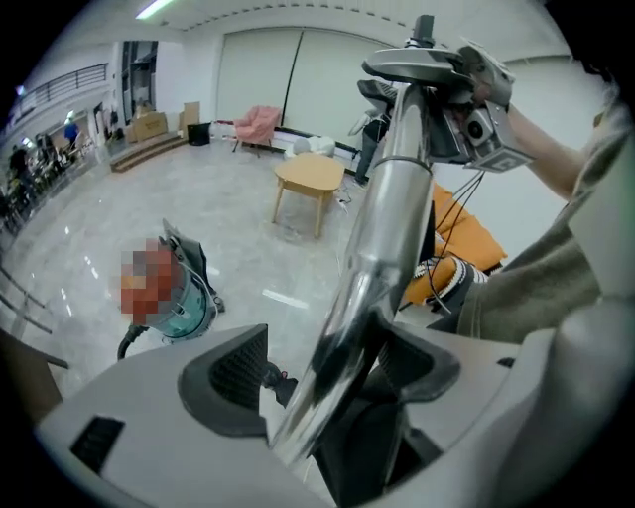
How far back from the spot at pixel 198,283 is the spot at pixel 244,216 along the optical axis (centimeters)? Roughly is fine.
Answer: 65 cm
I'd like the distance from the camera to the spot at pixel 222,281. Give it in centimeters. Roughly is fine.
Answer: 81 cm
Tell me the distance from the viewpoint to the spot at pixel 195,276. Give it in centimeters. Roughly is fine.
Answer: 52 cm
